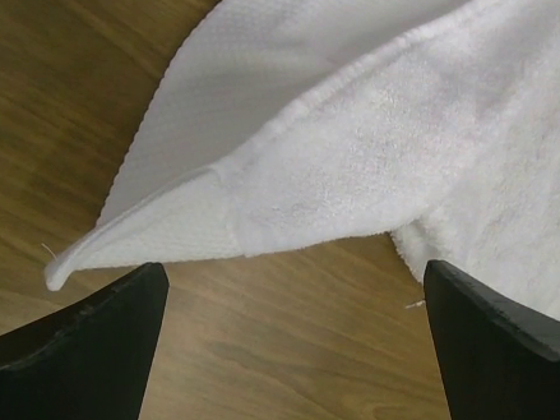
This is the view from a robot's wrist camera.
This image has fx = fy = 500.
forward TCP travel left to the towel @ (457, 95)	132 mm
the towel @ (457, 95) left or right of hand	Right
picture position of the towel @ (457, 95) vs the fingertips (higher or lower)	Higher
